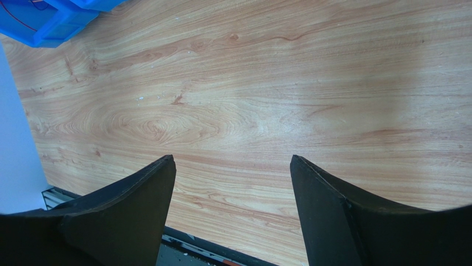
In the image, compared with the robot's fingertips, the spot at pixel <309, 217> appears lower.
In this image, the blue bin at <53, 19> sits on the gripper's left.
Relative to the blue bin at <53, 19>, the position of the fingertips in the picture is lower.
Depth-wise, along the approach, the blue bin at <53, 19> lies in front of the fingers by 0.236 metres.
